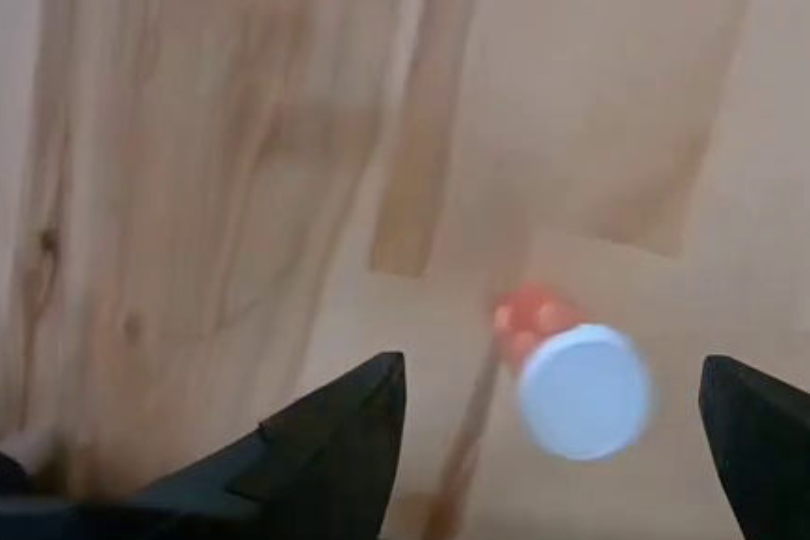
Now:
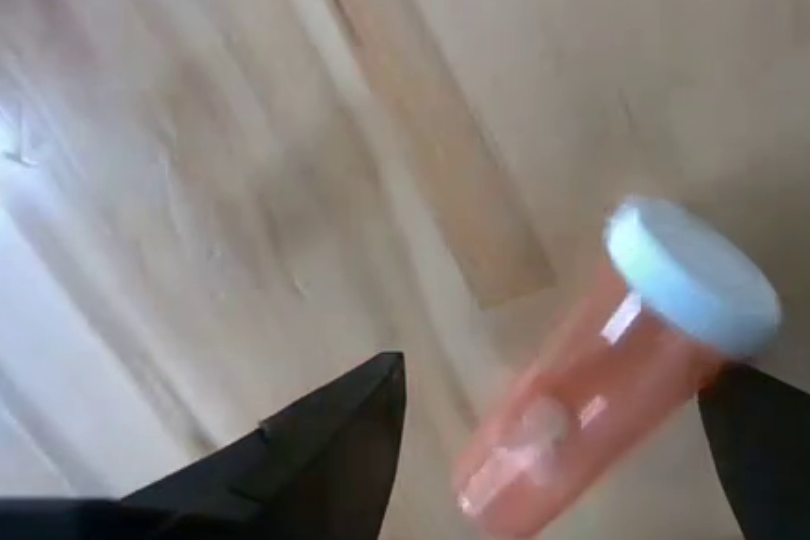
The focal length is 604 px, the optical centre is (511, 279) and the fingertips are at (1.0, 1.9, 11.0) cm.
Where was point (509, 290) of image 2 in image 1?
[394, 267]
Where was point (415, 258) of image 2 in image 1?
[351, 213]
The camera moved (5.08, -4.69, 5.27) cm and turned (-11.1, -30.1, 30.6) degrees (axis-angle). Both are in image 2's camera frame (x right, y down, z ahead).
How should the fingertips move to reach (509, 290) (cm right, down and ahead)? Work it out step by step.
In image 1: (394, 267)
Lens distortion: small
Corrected for the turn = (394, 267) rotated by (11.1, 30.1, -30.6) degrees = (684, 126)
Parallax in x = 684 - 509 = 175 px
Pixels from centre = 684 - 511 = 173 px
Depth = (focal length * move right - pixels from centre * move ahead) / parallax = (604 * 5.08 - 173 * 5.27) / 175 = (3068.32 - 911.71) / 175 = 2156.61 / 175 = 12.3 cm
Right of the camera = (x - centre x) * depth / focal length = (509 - 511) * 12.3 / 604 = 0.0 cm
Down from the camera = (y - centre y) * depth / focal length = (290 - 279) * 12.3 / 604 = 0.2 cm
Offset = (right, down, depth) - fingertips = (0.0, 0.2, 12.3) - (1.0, 1.9, 11.0) = (-1.0, -1.7, 1.3) cm
Between the fingers? no
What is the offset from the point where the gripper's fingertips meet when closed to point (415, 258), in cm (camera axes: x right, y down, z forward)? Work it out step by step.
In image 1: (351, 213)
Lens distortion: small
Corrected for the turn = (351, 213) rotated by (11.1, 30.1, -30.6) degrees = (617, 104)
Parallax in x = 617 - 415 = 202 px
Pixels from centre = 617 - 511 = 106 px
Depth = (focal length * move right - pixels from centre * move ahead) / parallax = (604 * 5.08 - 106 * 5.27) / 202 = (3068.32 - 558.62) / 202 = 2509.7 / 202 = 12.4 cm
Right of the camera = (x - centre x) * depth / focal length = (415 - 511) * 12.4 / 604 = -2.0 cm
Down from the camera = (y - centre y) * depth / focal length = (258 - 279) * 12.4 / 604 = -0.4 cm
Offset = (right, down, depth) - fingertips = (-2.0, -0.4, 12.4) - (1.0, 1.9, 11.0) = (-3.0, -2.3, 1.4) cm
Between the fingers? no
